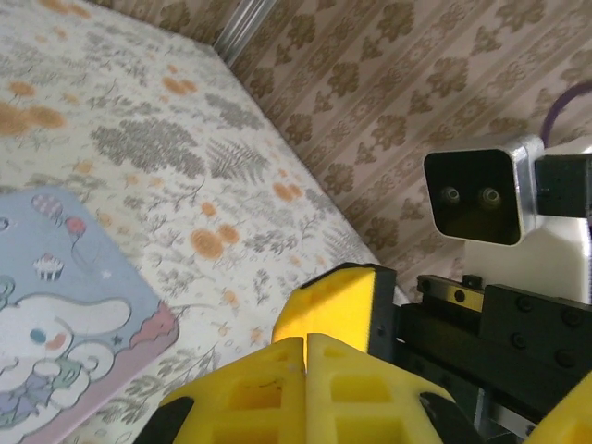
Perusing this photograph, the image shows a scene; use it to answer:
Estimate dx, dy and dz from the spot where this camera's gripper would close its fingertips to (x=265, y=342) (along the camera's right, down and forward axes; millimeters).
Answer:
(-36, 88, 274)

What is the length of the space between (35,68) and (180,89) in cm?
21.6

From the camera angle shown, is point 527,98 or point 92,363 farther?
point 527,98

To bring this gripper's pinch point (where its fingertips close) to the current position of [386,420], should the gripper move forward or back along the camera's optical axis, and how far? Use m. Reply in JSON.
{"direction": "back", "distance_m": 0.036}

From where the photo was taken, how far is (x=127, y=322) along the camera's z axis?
8.14 inches

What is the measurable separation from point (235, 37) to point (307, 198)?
1.388 feet

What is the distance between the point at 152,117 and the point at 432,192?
0.420 meters

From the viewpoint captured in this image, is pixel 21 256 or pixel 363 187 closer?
pixel 21 256

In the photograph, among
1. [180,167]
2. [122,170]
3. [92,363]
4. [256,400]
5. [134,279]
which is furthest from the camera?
[180,167]

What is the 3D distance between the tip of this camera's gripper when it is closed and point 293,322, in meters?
0.063

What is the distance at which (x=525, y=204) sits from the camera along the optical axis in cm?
13.6

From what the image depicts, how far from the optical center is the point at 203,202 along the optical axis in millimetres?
440

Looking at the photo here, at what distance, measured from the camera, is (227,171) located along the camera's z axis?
517 mm

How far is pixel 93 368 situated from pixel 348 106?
0.640 m

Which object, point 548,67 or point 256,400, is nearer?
point 256,400

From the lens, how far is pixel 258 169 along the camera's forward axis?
581 mm

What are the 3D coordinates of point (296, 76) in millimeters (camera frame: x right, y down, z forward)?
(-6, -307, 754)

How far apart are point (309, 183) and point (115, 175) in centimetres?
37.5

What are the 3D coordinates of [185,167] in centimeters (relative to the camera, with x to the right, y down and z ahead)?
(-14.4, -6.9, 45.7)

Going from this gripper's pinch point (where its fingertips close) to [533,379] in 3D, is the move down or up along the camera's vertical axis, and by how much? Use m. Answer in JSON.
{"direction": "down", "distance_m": 0.026}

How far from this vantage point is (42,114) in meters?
0.356

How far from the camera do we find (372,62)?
2.204ft

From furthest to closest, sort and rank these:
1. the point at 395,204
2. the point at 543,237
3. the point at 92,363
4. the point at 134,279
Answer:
the point at 395,204
the point at 134,279
the point at 92,363
the point at 543,237

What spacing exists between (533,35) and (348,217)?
42.7 centimetres

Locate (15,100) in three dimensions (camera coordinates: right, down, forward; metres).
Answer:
(-0.274, -0.118, 0.344)

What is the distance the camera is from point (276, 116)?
0.794 m

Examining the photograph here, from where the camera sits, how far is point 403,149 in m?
0.668
